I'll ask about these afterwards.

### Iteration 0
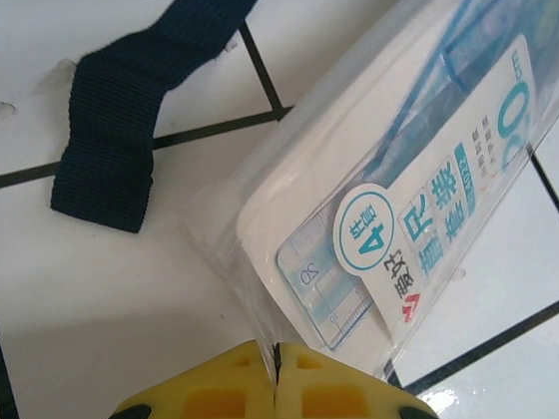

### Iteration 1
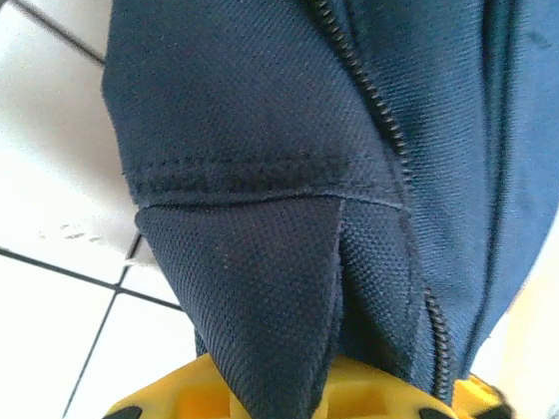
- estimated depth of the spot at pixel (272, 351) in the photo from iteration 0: 84 mm
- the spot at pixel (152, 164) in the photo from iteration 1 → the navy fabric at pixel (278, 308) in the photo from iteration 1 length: 35 mm
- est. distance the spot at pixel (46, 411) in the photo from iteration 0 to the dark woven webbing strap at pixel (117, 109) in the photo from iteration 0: 79 mm
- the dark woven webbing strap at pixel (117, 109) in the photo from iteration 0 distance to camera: 104 mm
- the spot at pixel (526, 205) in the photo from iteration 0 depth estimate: 158 mm
